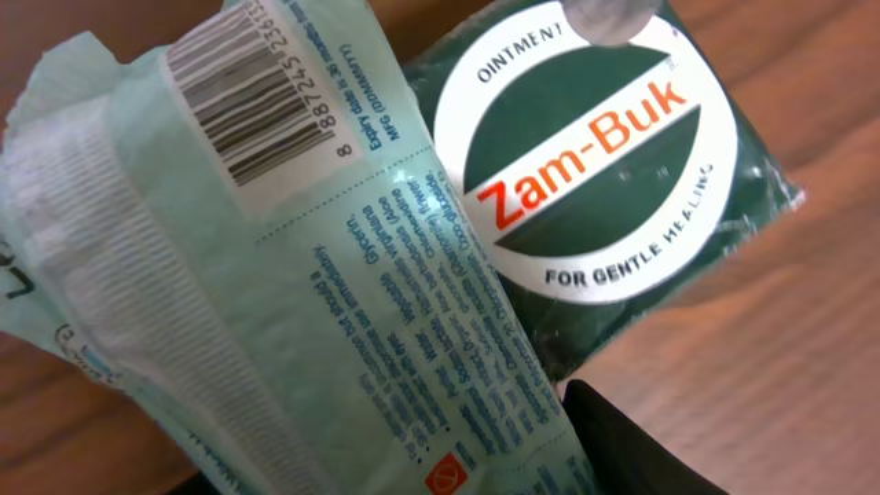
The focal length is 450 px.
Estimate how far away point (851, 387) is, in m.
0.11
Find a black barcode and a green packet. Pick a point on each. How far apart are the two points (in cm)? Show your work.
Black barcode: pixel (252, 112), depth ≈ 5.8 cm
Green packet: pixel (612, 167), depth ≈ 7.7 cm
Difference in the image plane ≈ 5.4 cm
Depth difference = 7.7 - 5.8 = 1.9 cm
Total distance = √(difference in the image plane² + depth difference²) = √(5.4² + 1.9²) = 5.7 cm
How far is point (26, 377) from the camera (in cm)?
9.1
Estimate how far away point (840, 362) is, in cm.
11.0
